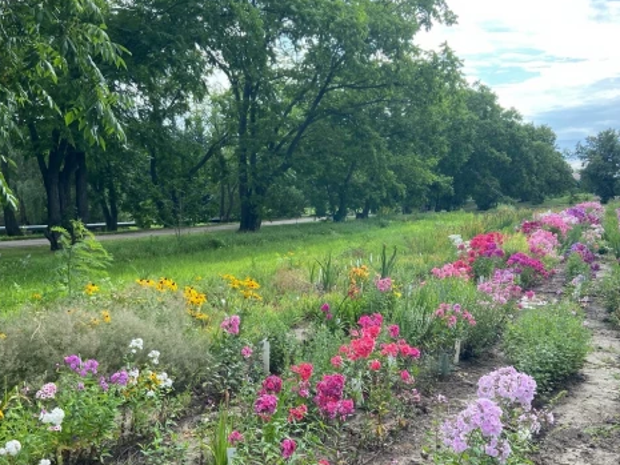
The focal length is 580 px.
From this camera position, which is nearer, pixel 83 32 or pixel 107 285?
pixel 83 32

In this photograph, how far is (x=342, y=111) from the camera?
78.9ft

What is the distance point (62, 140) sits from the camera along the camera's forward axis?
15.4m

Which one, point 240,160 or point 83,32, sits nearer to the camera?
point 83,32

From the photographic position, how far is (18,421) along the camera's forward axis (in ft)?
10.4

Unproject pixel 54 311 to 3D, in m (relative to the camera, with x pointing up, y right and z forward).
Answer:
(-0.65, -2.11, 4.80)

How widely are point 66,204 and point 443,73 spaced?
14780 millimetres

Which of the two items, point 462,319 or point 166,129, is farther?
point 166,129

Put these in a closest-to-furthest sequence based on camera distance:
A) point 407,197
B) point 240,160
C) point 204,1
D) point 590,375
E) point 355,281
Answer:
point 590,375, point 355,281, point 204,1, point 240,160, point 407,197

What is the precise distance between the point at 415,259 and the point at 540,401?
592 centimetres

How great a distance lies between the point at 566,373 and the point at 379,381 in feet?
6.08

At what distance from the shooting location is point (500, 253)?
7.42m

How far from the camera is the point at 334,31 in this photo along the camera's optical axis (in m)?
19.4

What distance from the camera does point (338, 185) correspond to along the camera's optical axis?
1302 inches

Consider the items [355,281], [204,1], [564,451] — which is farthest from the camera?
[204,1]

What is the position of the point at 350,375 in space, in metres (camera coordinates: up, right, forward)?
(-0.98, 0.27, 3.91)

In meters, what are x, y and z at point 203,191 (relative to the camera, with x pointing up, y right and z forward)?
(1.48, -3.83, 20.92)

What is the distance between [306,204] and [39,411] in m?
30.9

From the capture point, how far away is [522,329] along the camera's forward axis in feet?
16.8

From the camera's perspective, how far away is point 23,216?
3414 cm

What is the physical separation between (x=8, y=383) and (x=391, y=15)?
2105cm

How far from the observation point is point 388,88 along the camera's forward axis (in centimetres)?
2312

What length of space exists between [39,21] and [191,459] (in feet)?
14.3
